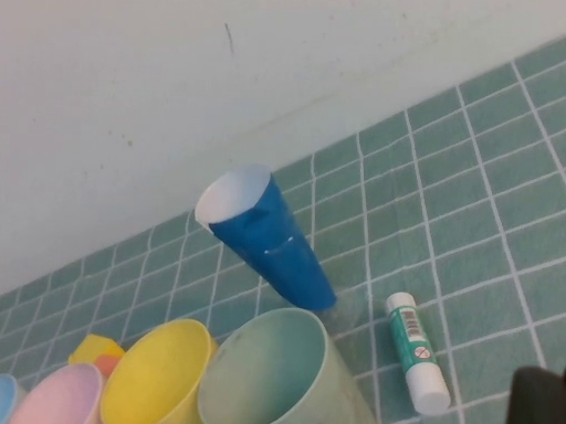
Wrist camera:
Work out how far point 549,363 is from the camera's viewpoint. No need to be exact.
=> 347 mm
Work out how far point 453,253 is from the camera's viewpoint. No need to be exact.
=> 440 mm
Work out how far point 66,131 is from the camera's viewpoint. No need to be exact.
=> 635 mm
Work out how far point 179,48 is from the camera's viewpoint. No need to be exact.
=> 578 mm
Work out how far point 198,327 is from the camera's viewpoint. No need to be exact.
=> 384 mm
